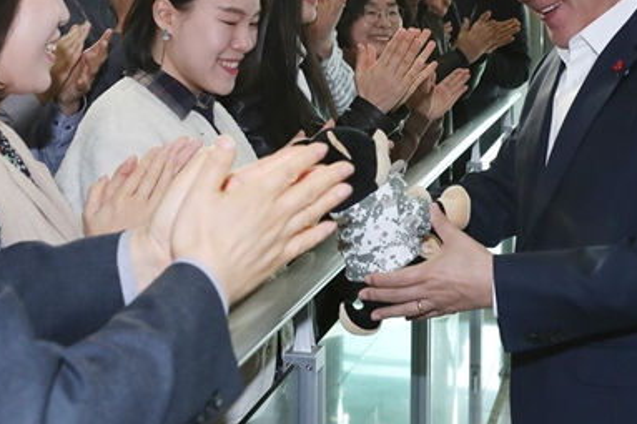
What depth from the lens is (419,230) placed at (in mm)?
1815

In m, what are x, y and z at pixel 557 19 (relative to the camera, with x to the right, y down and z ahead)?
(0.45, -0.36, 2.18)

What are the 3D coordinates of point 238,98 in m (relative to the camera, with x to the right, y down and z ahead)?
(-0.20, -0.28, 2.90)

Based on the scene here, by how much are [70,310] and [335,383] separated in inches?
44.3

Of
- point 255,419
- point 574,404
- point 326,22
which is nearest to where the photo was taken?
point 255,419

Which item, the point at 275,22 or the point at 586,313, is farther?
the point at 275,22

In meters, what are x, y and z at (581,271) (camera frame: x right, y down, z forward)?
(0.43, 0.10, 1.91)

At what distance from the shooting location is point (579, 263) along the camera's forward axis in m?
1.91

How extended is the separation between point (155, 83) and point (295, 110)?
0.53 meters

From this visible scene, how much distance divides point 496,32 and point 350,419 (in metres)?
2.41

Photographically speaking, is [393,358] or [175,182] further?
[393,358]

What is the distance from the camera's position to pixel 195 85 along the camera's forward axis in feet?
8.41

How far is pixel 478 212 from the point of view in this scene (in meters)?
2.49

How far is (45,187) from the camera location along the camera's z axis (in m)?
2.05

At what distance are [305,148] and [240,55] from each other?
1.44m

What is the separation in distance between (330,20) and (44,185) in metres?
1.67

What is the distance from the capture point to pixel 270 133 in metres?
2.97

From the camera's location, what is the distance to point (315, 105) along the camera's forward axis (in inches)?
130

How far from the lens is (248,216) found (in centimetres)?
107

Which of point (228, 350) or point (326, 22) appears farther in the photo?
point (326, 22)

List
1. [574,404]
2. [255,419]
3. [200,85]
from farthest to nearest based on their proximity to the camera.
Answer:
1. [200,85]
2. [574,404]
3. [255,419]

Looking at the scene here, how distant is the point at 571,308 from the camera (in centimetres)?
193

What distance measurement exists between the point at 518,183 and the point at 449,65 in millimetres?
2240
